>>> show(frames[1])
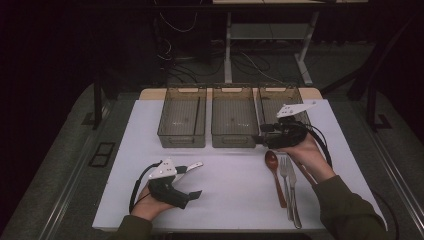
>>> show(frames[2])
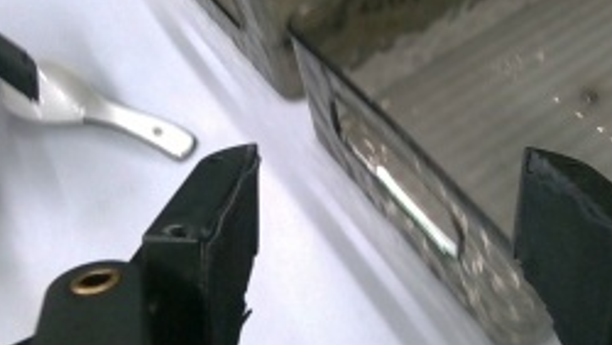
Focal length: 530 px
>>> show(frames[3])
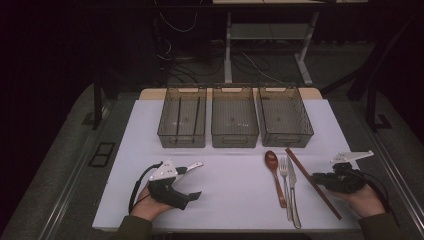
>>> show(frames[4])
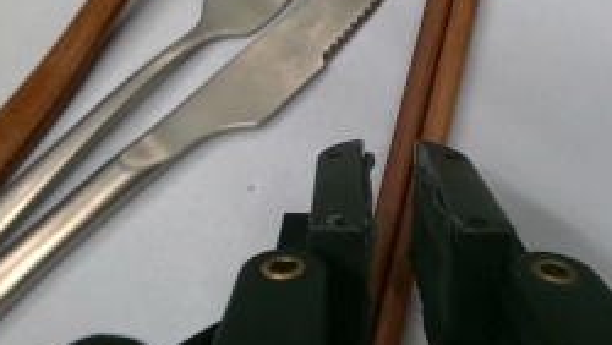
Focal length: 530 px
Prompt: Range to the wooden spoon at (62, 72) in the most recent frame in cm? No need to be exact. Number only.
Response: 15

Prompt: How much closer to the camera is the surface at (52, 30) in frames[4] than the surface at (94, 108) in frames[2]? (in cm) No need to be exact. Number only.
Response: 15

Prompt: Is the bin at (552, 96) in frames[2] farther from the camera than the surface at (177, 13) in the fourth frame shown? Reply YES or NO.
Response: YES.

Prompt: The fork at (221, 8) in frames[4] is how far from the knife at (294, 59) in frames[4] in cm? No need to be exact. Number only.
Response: 3

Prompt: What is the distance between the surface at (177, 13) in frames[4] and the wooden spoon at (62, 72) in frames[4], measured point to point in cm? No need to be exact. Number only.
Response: 4

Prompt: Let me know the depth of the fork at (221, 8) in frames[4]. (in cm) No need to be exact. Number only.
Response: 16

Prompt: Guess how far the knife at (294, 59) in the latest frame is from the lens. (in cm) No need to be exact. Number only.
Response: 15

